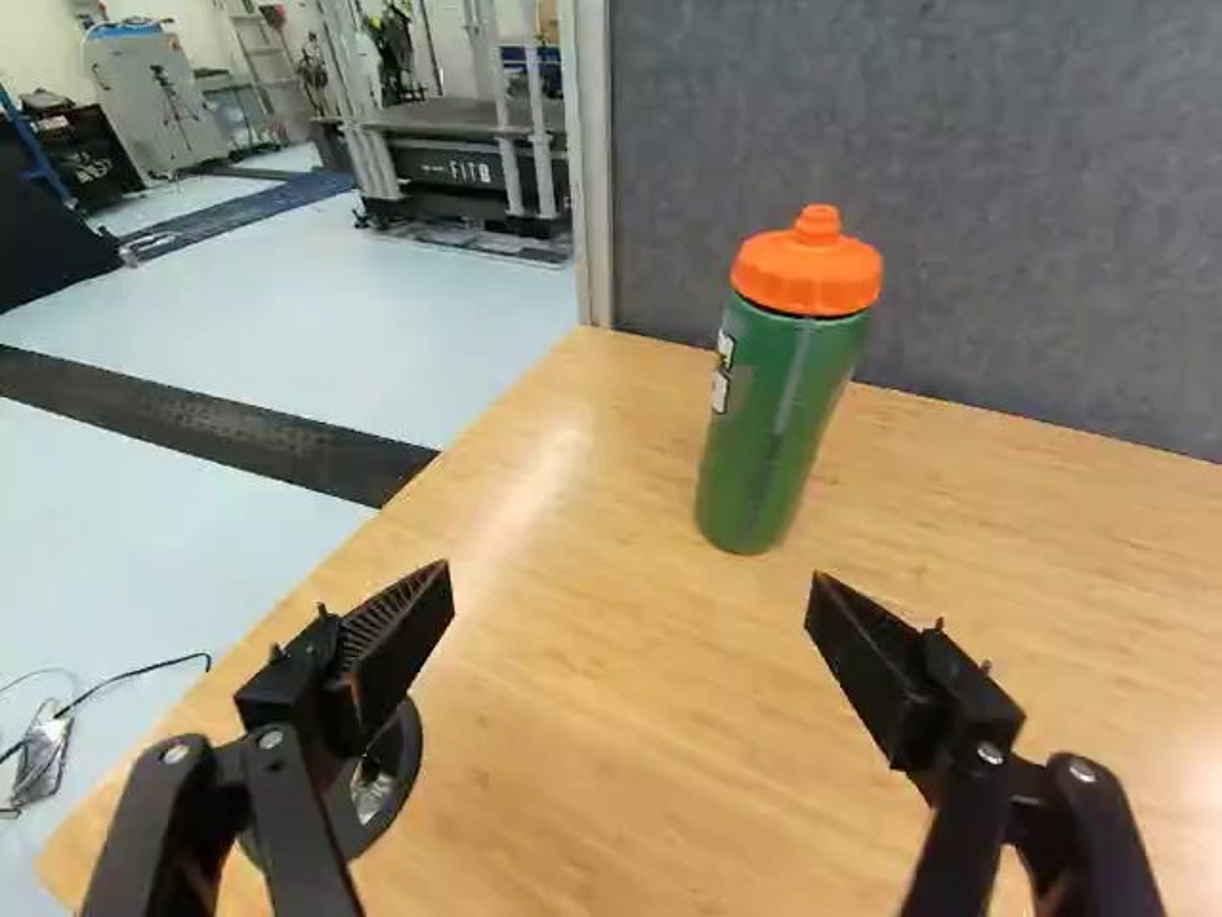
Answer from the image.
the green bottle tip-to-tip length: 21.6 cm
breadth of the green bottle: 6.7 cm
lens-to-green bottle distance: 20.5 cm
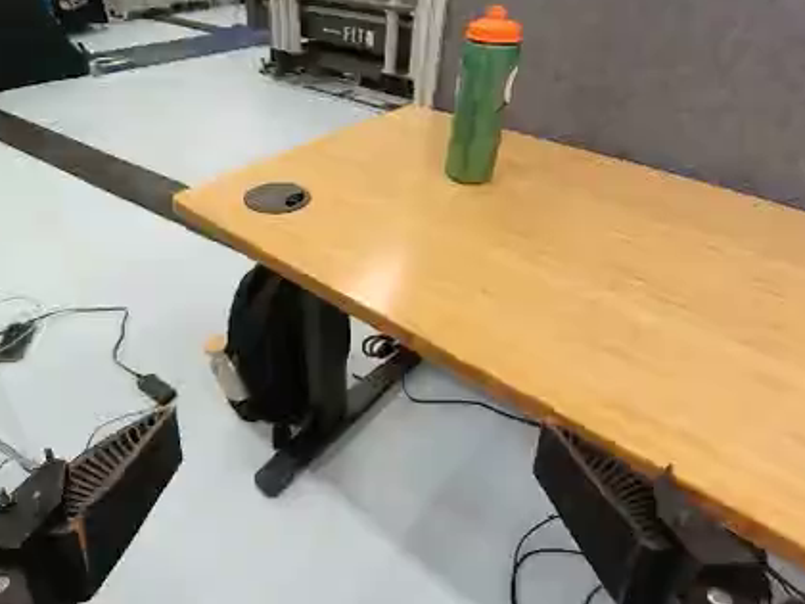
lens-to-green bottle distance: 56.6 cm
